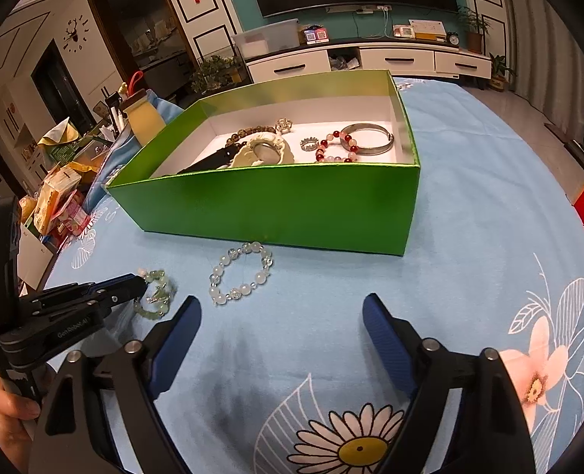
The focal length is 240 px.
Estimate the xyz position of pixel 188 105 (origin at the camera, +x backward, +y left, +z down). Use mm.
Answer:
(-2419, 1289, -1650)

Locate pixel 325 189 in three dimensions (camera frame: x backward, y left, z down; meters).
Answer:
(-0.120, -0.017, -0.024)

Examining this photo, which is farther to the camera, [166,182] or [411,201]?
[166,182]

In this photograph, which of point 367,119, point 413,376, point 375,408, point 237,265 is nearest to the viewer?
point 413,376

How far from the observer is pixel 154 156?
0.243 meters

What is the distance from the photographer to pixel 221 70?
4.932 feet

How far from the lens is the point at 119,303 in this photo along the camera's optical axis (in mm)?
144

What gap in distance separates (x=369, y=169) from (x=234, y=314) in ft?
0.406

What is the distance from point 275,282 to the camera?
16.1 cm

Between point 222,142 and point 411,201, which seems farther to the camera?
point 222,142

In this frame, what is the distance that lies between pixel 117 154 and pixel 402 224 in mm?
497

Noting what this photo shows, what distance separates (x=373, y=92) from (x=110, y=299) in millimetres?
333

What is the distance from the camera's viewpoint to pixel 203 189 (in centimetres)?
14.5

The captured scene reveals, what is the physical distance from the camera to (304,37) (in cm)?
128.4

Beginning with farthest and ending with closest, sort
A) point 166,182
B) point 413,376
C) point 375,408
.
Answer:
1. point 166,182
2. point 375,408
3. point 413,376

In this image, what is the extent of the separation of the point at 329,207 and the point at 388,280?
0.061m

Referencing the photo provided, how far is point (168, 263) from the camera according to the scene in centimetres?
19.8

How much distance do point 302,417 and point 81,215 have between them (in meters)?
0.460

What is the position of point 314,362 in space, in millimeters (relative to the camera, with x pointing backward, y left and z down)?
(-121, -14, 72)

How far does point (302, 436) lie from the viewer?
94 millimetres

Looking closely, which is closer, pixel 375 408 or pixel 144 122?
pixel 375 408

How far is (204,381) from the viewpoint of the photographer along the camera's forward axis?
4.91 inches

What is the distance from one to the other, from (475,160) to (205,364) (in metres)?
0.308
